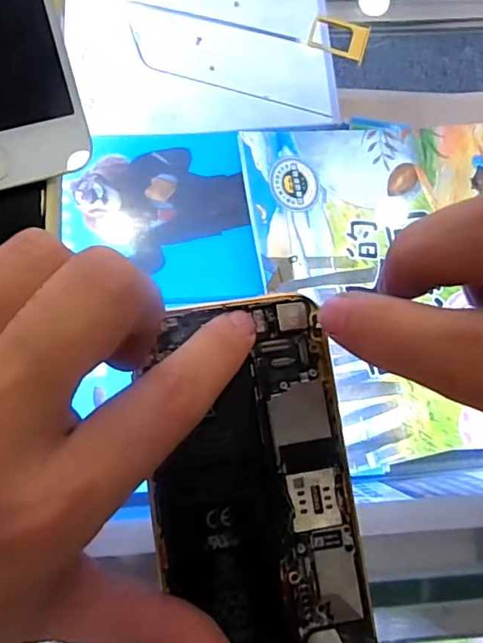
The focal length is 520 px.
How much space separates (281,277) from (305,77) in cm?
22.2

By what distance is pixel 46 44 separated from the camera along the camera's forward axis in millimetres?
139

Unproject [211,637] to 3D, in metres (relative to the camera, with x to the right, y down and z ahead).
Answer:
(-0.008, 0.078, 0.130)

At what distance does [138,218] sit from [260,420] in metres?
0.167

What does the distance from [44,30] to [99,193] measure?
14.5cm

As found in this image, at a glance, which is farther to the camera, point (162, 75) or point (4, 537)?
point (162, 75)

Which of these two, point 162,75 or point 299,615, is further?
point 162,75

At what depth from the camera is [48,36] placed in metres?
0.139

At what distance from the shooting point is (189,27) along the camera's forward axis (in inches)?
12.60

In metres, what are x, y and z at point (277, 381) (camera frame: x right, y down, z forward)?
(0.010, 0.018, 0.157)

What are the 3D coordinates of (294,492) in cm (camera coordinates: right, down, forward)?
(1.5, 4.9, 15.4)

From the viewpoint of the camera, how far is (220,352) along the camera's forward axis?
136 millimetres

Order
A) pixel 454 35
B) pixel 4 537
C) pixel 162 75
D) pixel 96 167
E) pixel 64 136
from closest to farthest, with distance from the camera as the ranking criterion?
1. pixel 4 537
2. pixel 64 136
3. pixel 96 167
4. pixel 162 75
5. pixel 454 35

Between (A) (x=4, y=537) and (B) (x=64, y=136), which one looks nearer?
(A) (x=4, y=537)

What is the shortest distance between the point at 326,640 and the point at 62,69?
179 millimetres

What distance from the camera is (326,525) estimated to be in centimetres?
15.5

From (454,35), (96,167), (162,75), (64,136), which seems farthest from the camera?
(454,35)

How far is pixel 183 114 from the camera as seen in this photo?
0.317 m

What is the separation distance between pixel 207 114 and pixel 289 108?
0.053 metres

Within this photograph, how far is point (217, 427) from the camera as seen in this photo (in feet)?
0.502

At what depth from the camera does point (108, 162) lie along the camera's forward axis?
285 mm

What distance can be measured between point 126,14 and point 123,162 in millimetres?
100

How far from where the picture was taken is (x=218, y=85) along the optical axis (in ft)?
1.071
